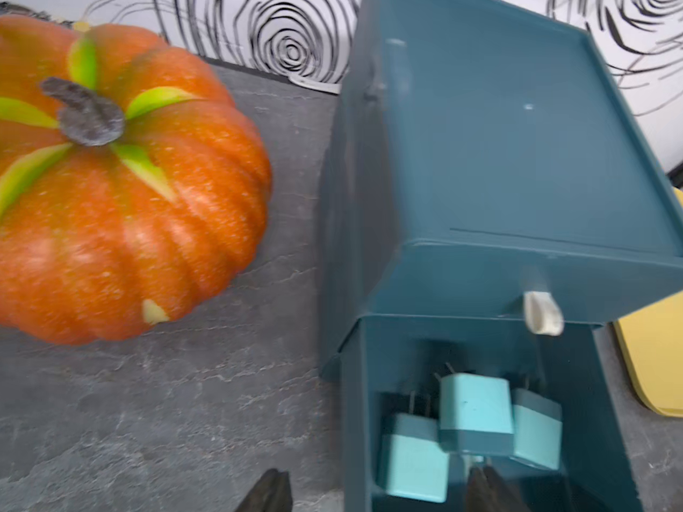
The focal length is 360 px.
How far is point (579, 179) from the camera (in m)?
0.201
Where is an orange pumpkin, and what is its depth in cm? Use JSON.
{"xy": [67, 181], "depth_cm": 20.7}
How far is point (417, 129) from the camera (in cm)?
17.2
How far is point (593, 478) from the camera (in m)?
0.260
